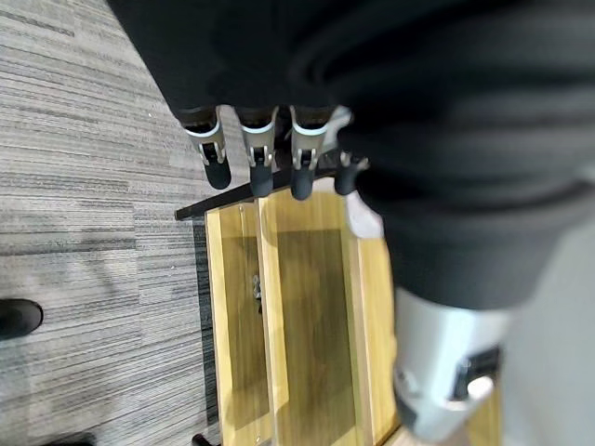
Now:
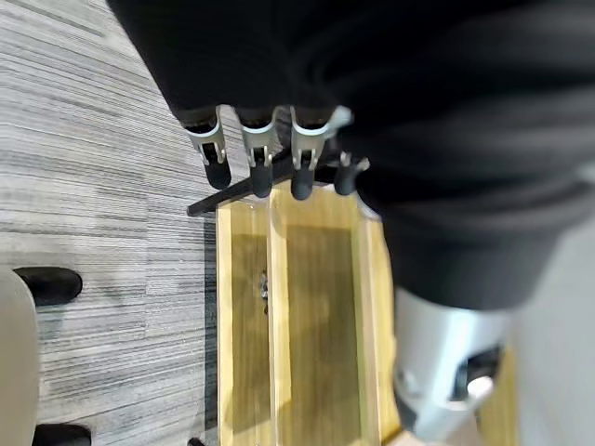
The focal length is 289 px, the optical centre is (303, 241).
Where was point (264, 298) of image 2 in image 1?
[258, 299]
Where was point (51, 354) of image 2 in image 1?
[49, 373]
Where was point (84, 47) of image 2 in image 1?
[51, 49]
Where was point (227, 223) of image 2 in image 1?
[216, 227]
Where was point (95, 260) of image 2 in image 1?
[85, 276]
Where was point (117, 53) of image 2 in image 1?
[89, 52]
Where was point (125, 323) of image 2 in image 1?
[121, 335]
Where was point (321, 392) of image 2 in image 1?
[317, 390]
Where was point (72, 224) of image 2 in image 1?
[57, 241]
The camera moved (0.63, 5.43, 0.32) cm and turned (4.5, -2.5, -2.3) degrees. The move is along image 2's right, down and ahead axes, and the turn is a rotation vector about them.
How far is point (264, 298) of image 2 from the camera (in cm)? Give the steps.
In image 1: (258, 299)
Lens distortion: small
Without the rotation = (258, 299) rotated by (-4.5, 2.5, 2.3) degrees = (267, 321)
Shift in y = 321 − 298 = 23 px
Pixels from centre = 321 − 241 = 80 px
Depth = (focal length × move down − pixels from centre × move ahead) / shift = (289 × 5.43 − 80 × 0.32) / 23 = (1569.27 − 25.6) / 23 = 1543.67 / 23 = 67.1 cm
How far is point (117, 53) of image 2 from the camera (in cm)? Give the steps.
In image 1: (89, 52)
Lens distortion: small
Without the rotation = (89, 52) rotated by (-4.5, 2.5, 2.3) degrees = (124, 80)
Shift in y = 80 − 53 = 27 px
Pixels from centre = 80 − 241 = -161 px
Depth = (focal length × move down − pixels from centre × move ahead) / shift = (289 × 5.43 − (-161) × 0.32) / 27 = (1569.27 − (-51.52)) / 27 = 1620.79 / 27 = 60.0 cm
